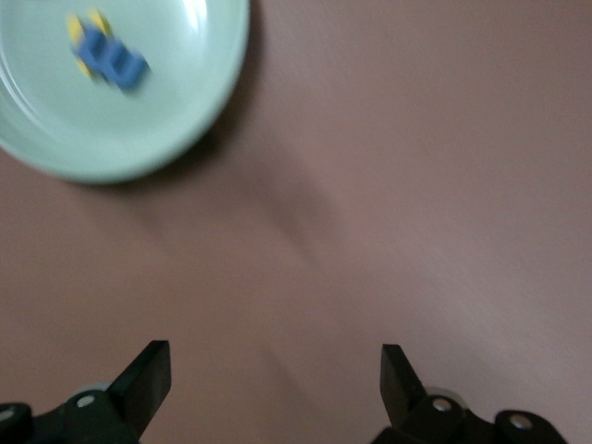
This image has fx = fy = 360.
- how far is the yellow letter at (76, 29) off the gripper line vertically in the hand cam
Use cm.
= up 18.0
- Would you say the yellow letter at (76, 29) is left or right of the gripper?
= left
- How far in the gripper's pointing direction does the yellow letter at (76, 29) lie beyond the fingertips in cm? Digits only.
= 7.5
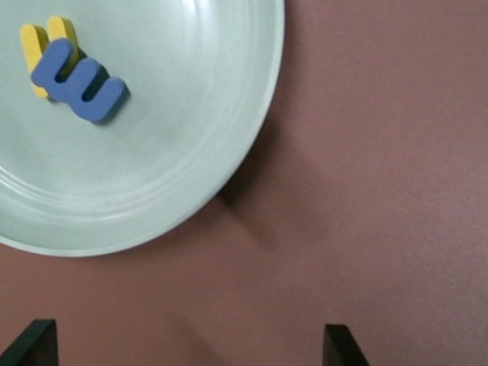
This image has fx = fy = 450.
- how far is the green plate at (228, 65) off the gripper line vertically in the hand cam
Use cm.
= up 10.6
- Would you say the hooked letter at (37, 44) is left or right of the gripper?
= left
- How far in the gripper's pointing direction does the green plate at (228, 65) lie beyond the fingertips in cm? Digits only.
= 4.1
